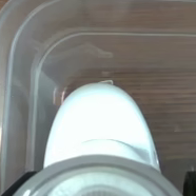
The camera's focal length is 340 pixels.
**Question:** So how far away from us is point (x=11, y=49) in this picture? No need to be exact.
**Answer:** 9 cm

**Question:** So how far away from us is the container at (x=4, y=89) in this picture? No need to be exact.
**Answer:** 9 cm

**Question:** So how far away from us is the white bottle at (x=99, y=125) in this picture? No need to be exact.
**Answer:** 9 cm

